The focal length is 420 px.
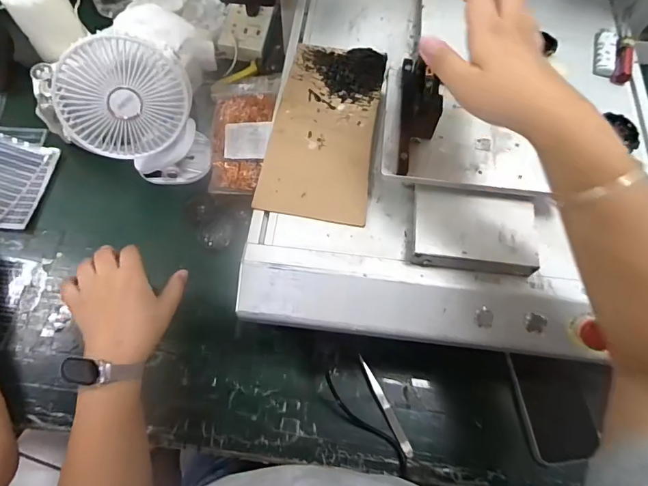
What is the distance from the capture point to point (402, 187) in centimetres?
46.4

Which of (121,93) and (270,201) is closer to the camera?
(270,201)

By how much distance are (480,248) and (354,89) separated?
9.55 inches

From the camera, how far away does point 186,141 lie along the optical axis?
0.59m

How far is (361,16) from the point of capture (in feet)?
1.88

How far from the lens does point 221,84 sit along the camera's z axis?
67.6cm

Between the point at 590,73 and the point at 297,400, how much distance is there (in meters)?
0.56

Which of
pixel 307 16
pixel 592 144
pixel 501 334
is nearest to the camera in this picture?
pixel 592 144

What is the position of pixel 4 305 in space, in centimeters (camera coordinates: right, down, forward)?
(-41.4, 8.1, 54.5)

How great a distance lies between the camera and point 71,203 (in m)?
0.60

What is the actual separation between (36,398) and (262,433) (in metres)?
0.28

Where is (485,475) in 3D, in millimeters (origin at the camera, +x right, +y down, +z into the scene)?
(187, 269, 487)

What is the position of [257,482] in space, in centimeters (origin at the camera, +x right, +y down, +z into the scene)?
(-5.8, 20.8, 36.4)

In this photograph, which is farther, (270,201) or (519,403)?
(519,403)

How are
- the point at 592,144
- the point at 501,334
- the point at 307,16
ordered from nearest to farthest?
the point at 592,144, the point at 501,334, the point at 307,16

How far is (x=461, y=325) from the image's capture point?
1.373 feet

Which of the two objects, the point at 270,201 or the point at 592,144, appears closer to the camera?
the point at 592,144

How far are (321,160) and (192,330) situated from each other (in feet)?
0.89

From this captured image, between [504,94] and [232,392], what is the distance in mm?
429

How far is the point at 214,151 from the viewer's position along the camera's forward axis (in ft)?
2.06

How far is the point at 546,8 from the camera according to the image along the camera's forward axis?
0.59 meters

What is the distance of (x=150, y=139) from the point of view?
0.56m

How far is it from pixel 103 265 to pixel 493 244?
39.3 centimetres
